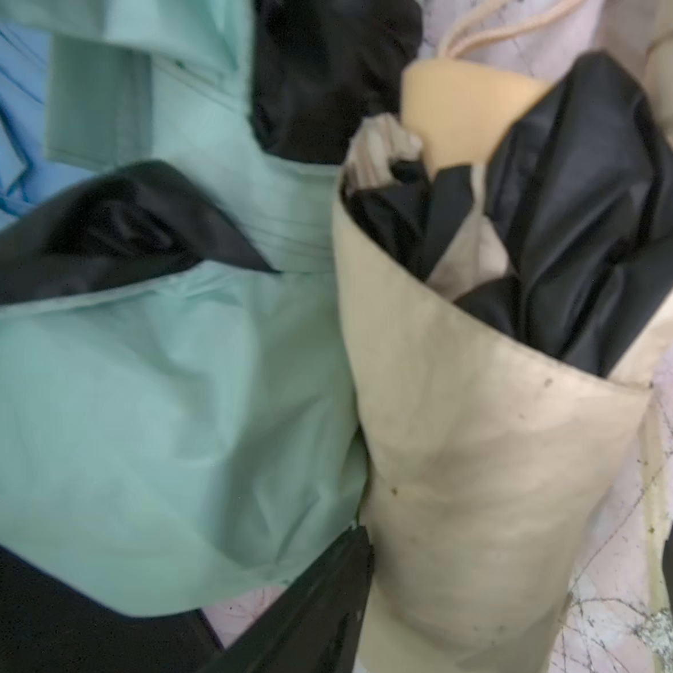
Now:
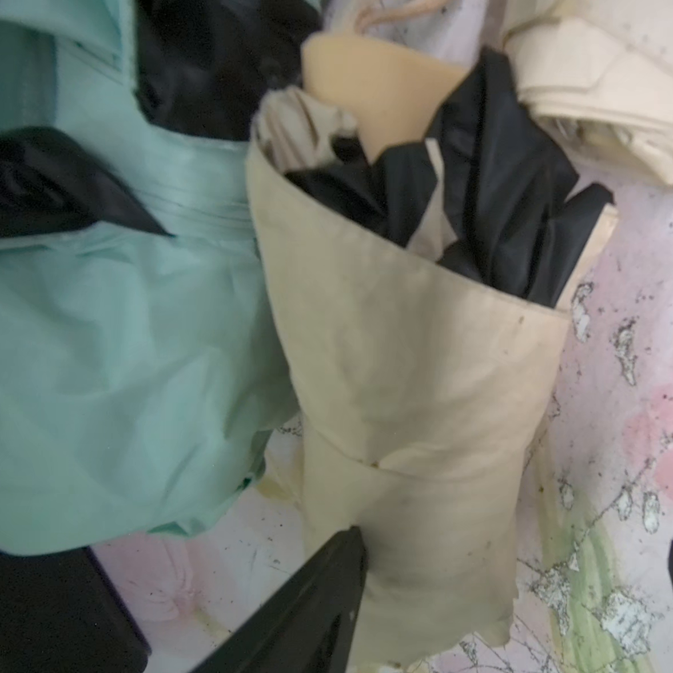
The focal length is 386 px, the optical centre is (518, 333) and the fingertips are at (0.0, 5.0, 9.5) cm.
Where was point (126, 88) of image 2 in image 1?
[238, 113]
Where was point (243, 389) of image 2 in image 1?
[351, 436]
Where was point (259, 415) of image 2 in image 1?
[365, 466]
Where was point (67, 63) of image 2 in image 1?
[165, 85]
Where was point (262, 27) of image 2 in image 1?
[372, 31]
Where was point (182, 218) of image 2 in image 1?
[288, 253]
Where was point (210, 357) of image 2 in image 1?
[324, 402]
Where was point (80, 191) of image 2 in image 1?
[188, 230]
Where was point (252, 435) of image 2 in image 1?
[360, 489]
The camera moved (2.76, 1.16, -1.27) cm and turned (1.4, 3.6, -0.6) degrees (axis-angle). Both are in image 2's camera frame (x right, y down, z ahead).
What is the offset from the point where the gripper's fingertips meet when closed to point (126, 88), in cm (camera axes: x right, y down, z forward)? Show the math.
In image 1: (238, 113)
Lens distortion: small
Corrected for the turn = (238, 113) rotated by (-1.4, -3.6, 0.6) degrees = (206, 112)
Disparity in x = 206 - 126 = 80 px
Pixels from centre = 206 - 518 = -312 px
Depth = (focal length × move right - pixels from centre × move ahead) / disparity = (386 × 2.76 - (-312) × (-1.27)) / 80 = (1065.36 - 396.24) / 80 = 669.12 / 80 = 8.4 cm
Right of the camera ≈ -8.6 cm
Down from the camera ≈ -5.0 cm
From the fingertips = (right, down, depth) - fingertips = (-8.6, -5.0, 8.4) - (0.0, 5.0, 9.5) = (-8.6, -10.0, -1.1) cm
Between the fingers? no
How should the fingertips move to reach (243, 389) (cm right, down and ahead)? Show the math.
In image 1: (351, 436)
Lens distortion: small
Corrected for the turn = (351, 436) rotated by (-1.4, -3.6, 0.6) degrees = (319, 448)
Disparity in x = 319 - 243 = 76 px
Pixels from centre = 319 - 518 = -199 px
Depth = (focal length × move right - pixels from centre × move ahead) / disparity = (386 × 2.76 - (-199) × (-1.27)) / 76 = (1065.36 - 252.73) / 76 = 812.63 / 76 = 10.7 cm
Right of the camera = (x - centre x) × depth / focal length = (243 - 518) × 10.7 / 386 = -7.6 cm
Down from the camera = (y - centre y) × depth / focal length = (389 - 333) × 10.7 / 386 = 1.6 cm
From the fingertips = (right, down, depth) - fingertips = (-7.6, 1.6, 10.7) - (0.0, 5.0, 9.5) = (-7.6, -3.4, 1.2) cm
Between the fingers? no
